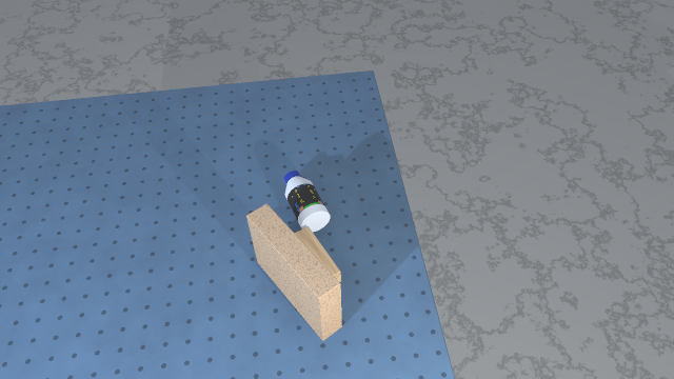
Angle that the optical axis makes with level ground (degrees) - 50°
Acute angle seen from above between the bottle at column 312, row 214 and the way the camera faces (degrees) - 23°
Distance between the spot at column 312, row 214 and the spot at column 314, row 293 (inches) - 7.6 inches
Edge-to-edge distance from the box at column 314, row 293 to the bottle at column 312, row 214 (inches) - 1.9 inches
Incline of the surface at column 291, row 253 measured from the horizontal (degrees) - 0°
